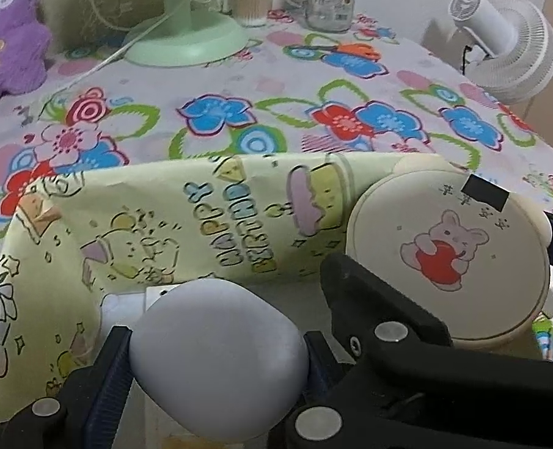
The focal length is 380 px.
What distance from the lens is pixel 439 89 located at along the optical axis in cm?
43.2

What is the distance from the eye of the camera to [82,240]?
0.16 metres

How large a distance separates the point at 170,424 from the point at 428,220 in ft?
0.43

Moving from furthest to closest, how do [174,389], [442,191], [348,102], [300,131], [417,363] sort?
[348,102] → [300,131] → [442,191] → [174,389] → [417,363]

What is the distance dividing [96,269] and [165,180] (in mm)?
71

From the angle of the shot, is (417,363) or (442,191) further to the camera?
(442,191)

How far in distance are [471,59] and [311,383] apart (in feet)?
2.84

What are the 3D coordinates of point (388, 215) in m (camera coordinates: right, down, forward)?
(0.036, -0.003, 0.117)

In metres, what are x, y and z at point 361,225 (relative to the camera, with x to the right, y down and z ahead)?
(0.027, 0.000, 0.116)

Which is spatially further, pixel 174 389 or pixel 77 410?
pixel 174 389

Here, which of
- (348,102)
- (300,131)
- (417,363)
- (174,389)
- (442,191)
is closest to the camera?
(417,363)

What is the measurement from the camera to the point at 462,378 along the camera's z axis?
5.7 centimetres

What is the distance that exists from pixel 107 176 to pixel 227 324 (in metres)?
0.08

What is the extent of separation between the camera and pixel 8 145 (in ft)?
0.99

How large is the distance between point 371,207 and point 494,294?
0.05m

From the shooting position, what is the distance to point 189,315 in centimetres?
10.2

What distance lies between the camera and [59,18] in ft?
1.38

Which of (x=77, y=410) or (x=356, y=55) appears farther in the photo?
(x=356, y=55)

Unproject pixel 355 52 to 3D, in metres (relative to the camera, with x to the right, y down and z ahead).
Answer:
(0.117, -0.237, 0.477)

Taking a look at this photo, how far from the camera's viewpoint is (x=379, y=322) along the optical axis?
85 mm

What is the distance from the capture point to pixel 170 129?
0.32 m

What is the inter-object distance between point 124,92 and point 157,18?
151 millimetres

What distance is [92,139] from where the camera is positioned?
1.015 feet
